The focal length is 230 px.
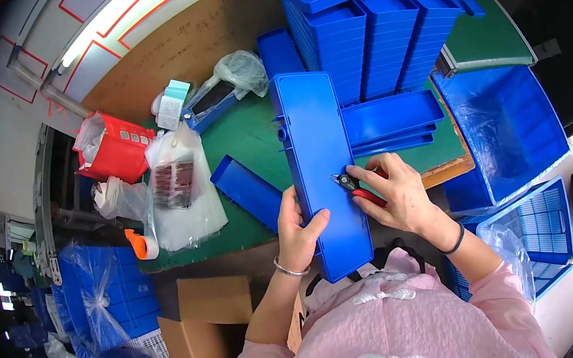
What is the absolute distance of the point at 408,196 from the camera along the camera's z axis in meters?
0.258

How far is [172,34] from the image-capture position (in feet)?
1.512

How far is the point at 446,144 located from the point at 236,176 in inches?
24.67

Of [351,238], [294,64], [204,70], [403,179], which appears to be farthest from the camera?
[204,70]

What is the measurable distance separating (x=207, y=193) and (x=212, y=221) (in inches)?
3.43

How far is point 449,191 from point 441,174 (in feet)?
1.403

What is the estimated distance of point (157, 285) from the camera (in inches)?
56.06

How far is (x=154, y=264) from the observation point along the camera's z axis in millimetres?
645

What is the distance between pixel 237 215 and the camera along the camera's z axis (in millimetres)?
610

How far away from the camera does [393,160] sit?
27.1cm

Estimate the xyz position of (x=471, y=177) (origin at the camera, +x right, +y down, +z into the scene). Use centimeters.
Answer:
(64.3, -0.8, 59.2)

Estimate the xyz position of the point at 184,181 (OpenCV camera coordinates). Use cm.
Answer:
(-33.2, 0.8, 68.0)

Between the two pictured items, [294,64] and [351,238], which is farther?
[294,64]

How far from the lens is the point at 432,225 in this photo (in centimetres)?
25.7

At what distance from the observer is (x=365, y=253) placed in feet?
1.083

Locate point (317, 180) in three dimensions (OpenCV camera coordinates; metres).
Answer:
(0.041, 0.001, 0.299)

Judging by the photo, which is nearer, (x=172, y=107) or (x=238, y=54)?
(x=238, y=54)

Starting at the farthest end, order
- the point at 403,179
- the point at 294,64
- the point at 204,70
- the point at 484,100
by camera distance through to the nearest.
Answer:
the point at 484,100, the point at 204,70, the point at 294,64, the point at 403,179

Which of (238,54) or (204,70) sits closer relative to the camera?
(238,54)

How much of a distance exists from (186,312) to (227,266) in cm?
58.9

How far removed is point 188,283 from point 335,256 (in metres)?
0.679

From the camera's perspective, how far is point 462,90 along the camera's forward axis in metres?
0.784

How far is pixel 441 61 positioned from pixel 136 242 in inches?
47.29
